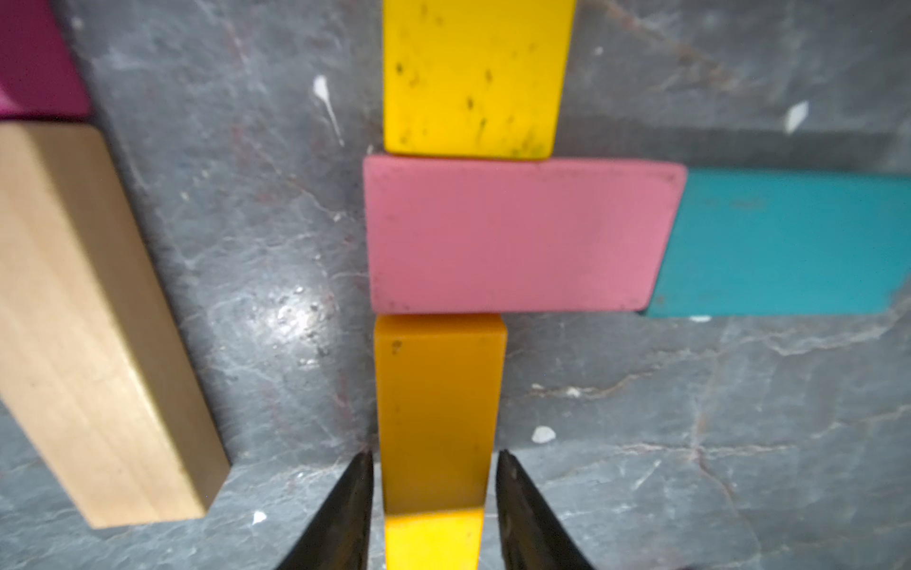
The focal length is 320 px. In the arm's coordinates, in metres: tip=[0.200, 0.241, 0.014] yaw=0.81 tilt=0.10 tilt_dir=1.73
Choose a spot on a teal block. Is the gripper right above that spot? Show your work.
Teal block: pixel (783, 242)
Going straight down, the gripper lands at: (443, 467)
Error right in the picture ≈ 0.072 m
Error up in the picture ≈ 0.065 m
Picture right, in the arm's axes = (cos(yaw), sin(yaw)) = (cos(0.81), sin(0.81)) = (0.689, 0.724)
Picture up, in the arm's axes = (-sin(yaw), cos(yaw)) = (-0.724, 0.689)
Move = error right · picture right + error up · picture up = 0.072 · (0.689, 0.724) + 0.065 · (-0.724, 0.689) = (0.003, 0.097) m
Goal = tip + move = (0.200, 0.241) + (0.003, 0.097) = (0.203, 0.338) m
Length of the move = √(0.003² + 0.097²) = 0.097 m
Lined up (within 0.02 m)? 0.097 ≥ 0.02, so no
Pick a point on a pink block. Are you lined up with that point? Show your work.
Pink block: pixel (491, 236)
Going straight down, the gripper lands at: (443, 467)
Error right in the picture ≈ 0.008 m
Error up in the picture ≈ 0.067 m
Picture right, in the arm's axes = (cos(yaw), sin(yaw)) = (cos(0.81), sin(0.81)) = (0.689, 0.724)
Picture up, in the arm's axes = (-sin(yaw), cos(yaw)) = (-0.724, 0.689)
Move = error right · picture right + error up · picture up = 0.008 · (0.689, 0.724) + 0.067 · (-0.724, 0.689) = (-0.043, 0.052) m
Goal = tip + move = (0.200, 0.241) + (-0.043, 0.052) = (0.157, 0.293) m
Length of the move = √((-0.043)² + 0.052²) = 0.067 m
Lined up (within 0.02 m)? 0.067 ≥ 0.02, so no
